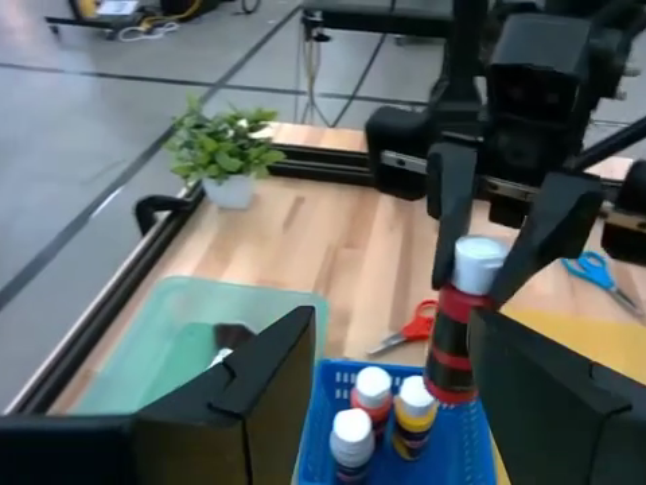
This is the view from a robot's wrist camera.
> Give me the depth of point (129, 333). Use cm. A rough figure will do.
around 44cm
> Order the white cap near (479, 259) and point (479, 28) by distance to the camera: which is closest?
the white cap near (479, 259)
> How far away from the viewer does point (252, 20) sit? Use cm. A rough figure will do.
around 440cm
